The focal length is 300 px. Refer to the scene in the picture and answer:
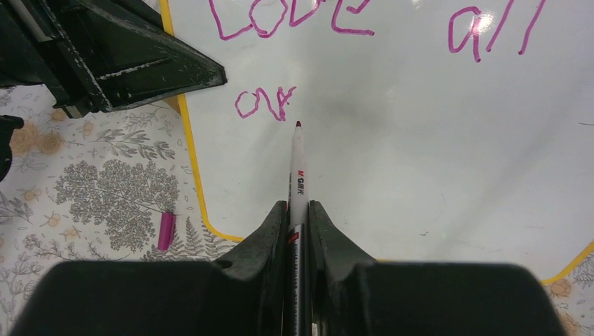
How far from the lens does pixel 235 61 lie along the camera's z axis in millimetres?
208

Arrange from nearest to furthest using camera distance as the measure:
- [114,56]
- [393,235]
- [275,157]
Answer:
[114,56] < [275,157] < [393,235]

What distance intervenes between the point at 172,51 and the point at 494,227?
0.283 m

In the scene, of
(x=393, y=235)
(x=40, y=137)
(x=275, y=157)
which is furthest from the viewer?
(x=40, y=137)

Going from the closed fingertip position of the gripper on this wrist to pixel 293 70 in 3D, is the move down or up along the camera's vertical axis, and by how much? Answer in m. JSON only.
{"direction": "up", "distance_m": 0.088}

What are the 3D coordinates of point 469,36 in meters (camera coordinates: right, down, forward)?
(0.101, -0.080, 0.179)

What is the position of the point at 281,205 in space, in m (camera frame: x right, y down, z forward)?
(-0.008, 0.015, 0.137)

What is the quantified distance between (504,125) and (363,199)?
116mm

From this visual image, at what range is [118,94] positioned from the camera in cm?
20.7

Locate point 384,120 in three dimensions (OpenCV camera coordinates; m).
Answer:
(0.061, -0.037, 0.217)

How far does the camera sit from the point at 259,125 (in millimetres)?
235

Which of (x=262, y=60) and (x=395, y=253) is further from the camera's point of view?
(x=395, y=253)

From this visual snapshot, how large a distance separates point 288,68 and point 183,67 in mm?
70

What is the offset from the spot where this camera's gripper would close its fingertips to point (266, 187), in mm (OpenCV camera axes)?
(-29, -4, 120)

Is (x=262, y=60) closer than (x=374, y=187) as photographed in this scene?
Yes

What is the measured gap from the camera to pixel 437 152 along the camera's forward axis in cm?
22.5

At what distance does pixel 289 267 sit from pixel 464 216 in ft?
0.668

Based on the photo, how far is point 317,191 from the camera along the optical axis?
0.263 metres

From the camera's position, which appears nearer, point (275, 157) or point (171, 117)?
point (275, 157)

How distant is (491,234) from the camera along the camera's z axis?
258 millimetres

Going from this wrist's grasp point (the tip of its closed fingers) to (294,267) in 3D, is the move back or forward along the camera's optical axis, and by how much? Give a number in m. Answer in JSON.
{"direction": "back", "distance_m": 0.044}

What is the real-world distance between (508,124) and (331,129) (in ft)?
0.395

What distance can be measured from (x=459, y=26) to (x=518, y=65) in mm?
46

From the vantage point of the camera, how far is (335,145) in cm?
23.6

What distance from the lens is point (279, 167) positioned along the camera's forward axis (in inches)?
10.03

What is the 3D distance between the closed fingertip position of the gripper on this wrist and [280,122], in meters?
0.099

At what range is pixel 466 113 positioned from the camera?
205 mm
